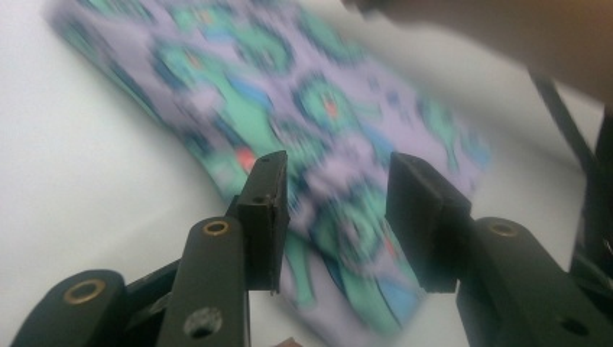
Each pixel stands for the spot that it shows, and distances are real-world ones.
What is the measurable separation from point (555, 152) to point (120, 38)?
310mm

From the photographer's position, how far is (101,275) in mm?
56

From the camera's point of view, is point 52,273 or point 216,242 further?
point 52,273

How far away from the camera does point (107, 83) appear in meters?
0.18

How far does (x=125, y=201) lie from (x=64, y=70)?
102 mm

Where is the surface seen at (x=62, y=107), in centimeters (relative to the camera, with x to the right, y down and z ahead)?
(-12.9, -3.5, 16.5)

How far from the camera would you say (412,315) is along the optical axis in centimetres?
13.7

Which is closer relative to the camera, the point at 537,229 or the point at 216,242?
the point at 216,242

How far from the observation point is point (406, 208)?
3.47 inches

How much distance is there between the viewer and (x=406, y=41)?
294 millimetres

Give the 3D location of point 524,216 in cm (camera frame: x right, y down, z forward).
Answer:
(13.4, 2.6, 19.2)

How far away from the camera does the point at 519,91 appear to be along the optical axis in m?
0.28

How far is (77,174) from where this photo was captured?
14.4 cm

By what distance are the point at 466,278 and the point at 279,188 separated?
0.159 ft

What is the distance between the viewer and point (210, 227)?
0.07 meters

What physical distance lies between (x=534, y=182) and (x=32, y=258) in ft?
0.91

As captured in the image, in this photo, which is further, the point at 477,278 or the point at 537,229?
the point at 537,229
